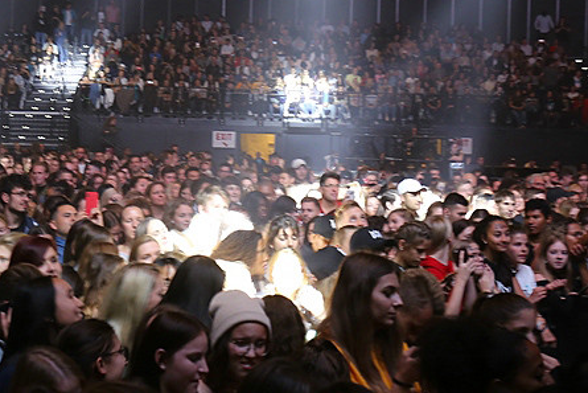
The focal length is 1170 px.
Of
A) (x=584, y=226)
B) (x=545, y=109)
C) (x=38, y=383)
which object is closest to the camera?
(x=38, y=383)

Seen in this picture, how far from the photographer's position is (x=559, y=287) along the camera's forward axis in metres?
8.81

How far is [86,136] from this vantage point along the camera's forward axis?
3132 centimetres

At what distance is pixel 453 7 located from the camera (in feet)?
138

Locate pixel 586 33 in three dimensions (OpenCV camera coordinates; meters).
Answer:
(10.30, -5.77, 41.98)

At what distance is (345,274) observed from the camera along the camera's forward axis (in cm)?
586

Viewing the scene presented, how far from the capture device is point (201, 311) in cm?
602

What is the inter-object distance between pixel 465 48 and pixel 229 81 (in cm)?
800

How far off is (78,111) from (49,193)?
19.0m

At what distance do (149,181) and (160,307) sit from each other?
11.6 metres

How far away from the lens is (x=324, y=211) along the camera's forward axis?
14.5 metres

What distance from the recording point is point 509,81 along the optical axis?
3481 cm

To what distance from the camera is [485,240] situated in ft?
30.8

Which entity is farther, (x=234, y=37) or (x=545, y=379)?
(x=234, y=37)

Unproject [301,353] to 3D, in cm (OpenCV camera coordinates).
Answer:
(3, 67, 506)

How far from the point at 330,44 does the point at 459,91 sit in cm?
566

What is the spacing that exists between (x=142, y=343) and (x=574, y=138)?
29125 mm

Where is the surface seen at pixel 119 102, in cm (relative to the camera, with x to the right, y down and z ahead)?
(-482, -259, 3203)

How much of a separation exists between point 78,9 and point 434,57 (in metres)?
12.7

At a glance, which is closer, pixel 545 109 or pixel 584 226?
pixel 584 226

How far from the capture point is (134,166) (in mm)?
20286

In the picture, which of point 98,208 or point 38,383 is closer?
point 38,383

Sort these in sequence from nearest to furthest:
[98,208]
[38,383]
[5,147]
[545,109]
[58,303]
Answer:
[38,383], [58,303], [98,208], [5,147], [545,109]
